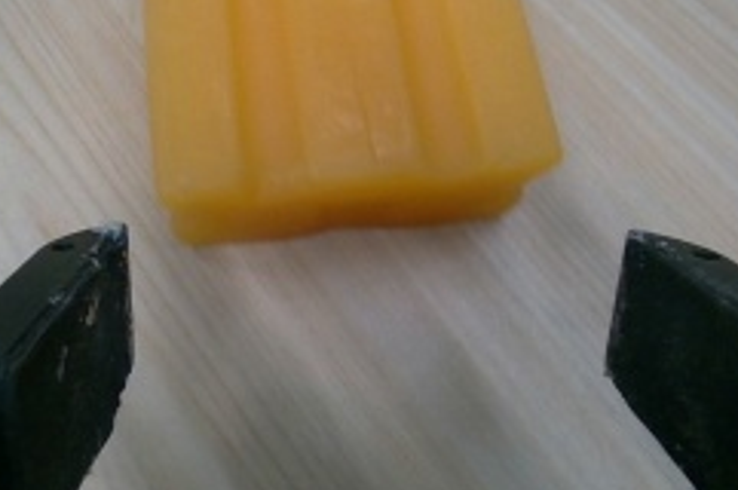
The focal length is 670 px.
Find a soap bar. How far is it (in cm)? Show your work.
Position in the image: (347, 105)
Opposite edges: (148, 47), (524, 20)
Size in the image = √((524 - 148)² + (47 - 20)²) = 377 px
True size ≈ 7.2 cm
Distance from the camera = focal length · true size / size in the image = 670 · 7.2 / 377 = 12.8 cm
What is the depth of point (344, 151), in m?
0.119
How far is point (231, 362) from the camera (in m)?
0.133
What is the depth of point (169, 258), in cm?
13.9
